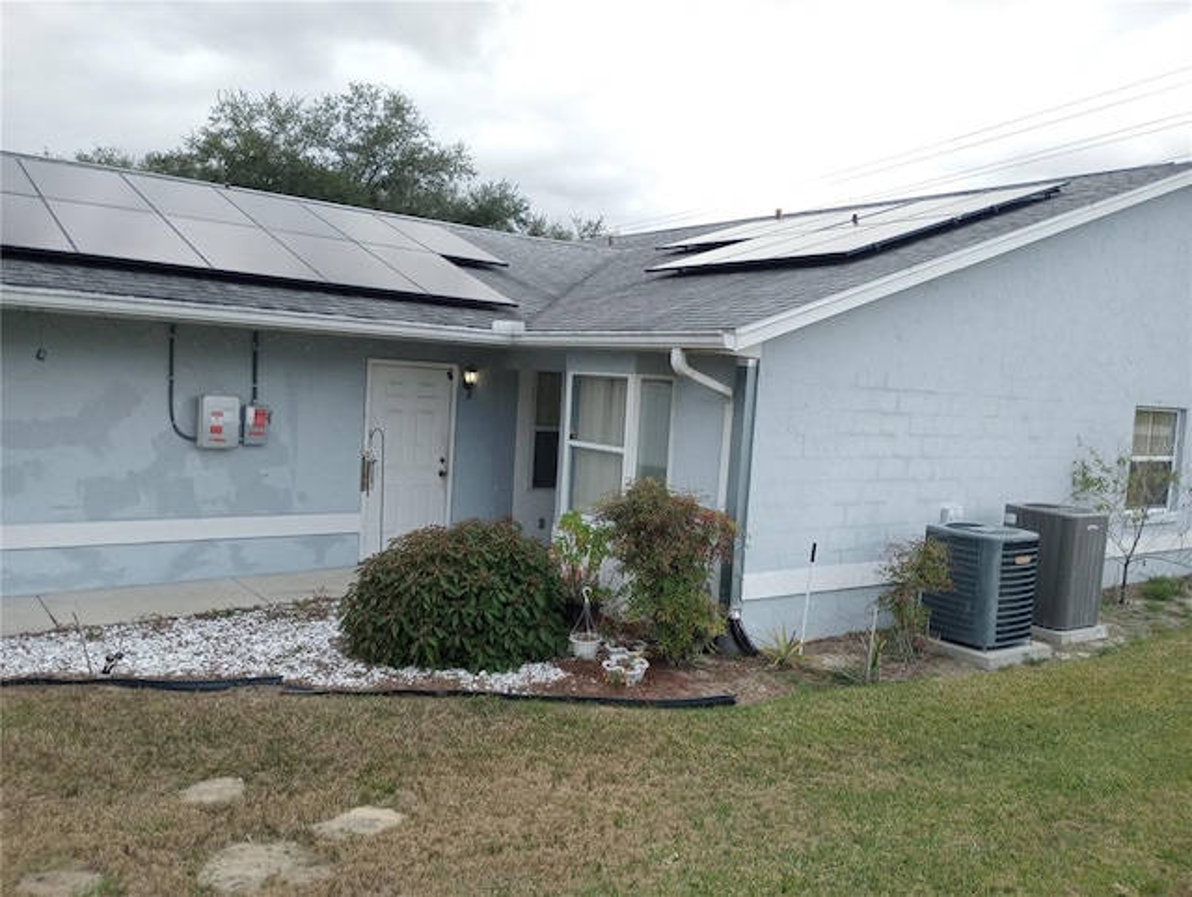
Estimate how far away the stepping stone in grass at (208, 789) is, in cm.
432.0
